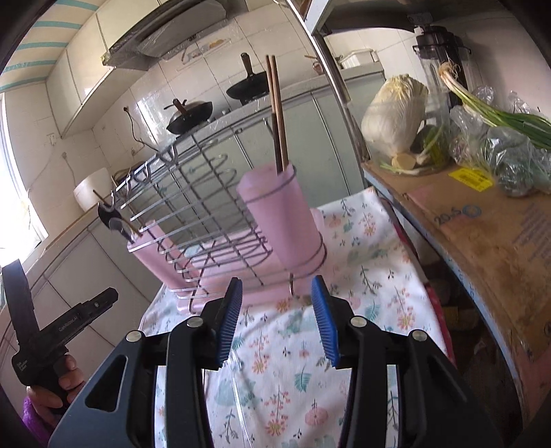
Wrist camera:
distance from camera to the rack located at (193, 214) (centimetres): 109.7
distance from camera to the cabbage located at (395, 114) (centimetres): 29.3
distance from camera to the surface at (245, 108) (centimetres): 81.2
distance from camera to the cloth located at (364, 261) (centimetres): 26.2
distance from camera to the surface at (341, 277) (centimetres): 26.6
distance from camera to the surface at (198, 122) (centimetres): 108.1
